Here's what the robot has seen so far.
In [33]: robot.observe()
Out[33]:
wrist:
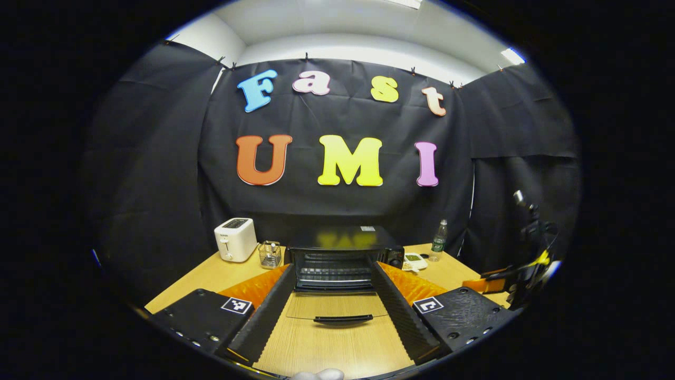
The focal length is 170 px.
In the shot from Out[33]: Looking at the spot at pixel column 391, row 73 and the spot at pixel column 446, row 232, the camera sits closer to the spot at pixel column 446, row 232.
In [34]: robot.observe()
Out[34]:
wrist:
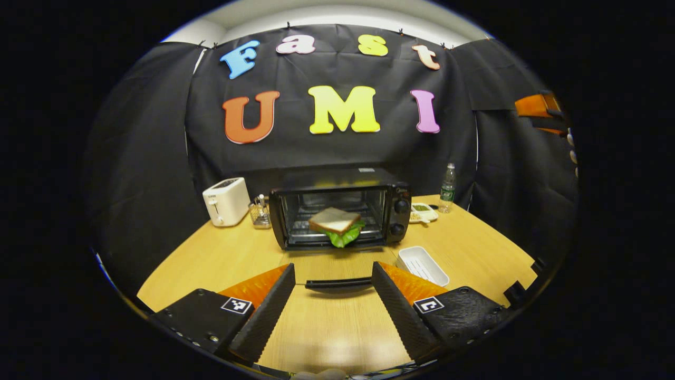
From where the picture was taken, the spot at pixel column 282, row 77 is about 23.1 in away.
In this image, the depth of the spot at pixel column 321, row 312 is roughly 9.0 in.
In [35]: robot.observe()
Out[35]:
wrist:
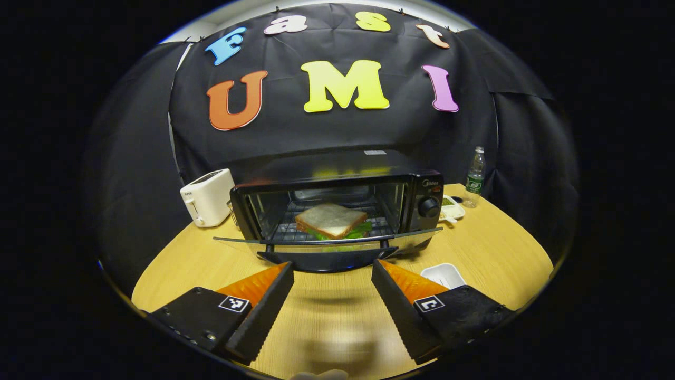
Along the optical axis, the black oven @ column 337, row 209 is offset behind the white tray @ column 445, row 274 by 4.8 in.
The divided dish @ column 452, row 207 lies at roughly 15.5 in from the camera.
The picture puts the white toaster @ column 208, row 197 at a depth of 14.8 in.
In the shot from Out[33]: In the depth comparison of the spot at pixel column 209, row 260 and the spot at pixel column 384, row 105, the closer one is the spot at pixel column 209, row 260.
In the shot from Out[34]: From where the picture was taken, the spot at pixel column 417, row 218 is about 19.9 in away.
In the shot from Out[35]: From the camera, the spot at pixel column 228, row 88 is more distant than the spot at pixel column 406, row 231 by 8.2 in.
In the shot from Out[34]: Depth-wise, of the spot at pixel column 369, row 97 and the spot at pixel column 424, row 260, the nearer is the spot at pixel column 424, row 260.
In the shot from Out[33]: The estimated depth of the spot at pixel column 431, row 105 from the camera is 30.6 in.
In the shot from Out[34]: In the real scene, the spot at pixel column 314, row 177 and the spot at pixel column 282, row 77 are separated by 24.7 in, point to point.
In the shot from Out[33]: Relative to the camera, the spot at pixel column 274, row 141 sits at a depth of 29.6 in.
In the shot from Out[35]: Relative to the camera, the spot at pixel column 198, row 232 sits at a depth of 14.9 in.
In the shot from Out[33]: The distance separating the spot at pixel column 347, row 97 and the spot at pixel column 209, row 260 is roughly 42.5 in.
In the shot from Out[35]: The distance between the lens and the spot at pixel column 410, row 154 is 23.5 in.
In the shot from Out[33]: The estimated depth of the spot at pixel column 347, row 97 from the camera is 29.9 in.
